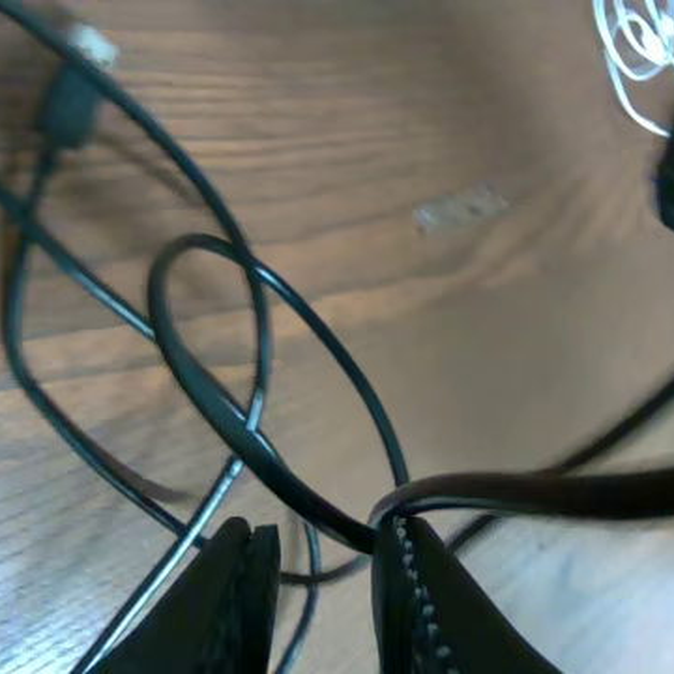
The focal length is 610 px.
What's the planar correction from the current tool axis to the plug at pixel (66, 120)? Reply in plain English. It's 77 mm left and 51 mm up.
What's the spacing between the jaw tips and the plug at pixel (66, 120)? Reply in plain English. 150 mm.
